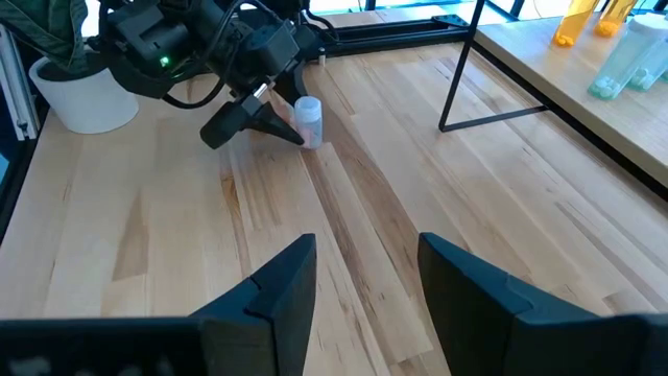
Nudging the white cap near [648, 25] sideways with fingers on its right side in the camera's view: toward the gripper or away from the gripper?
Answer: Toward the gripper.
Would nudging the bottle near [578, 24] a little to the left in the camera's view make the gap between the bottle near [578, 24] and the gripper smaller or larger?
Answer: Smaller.
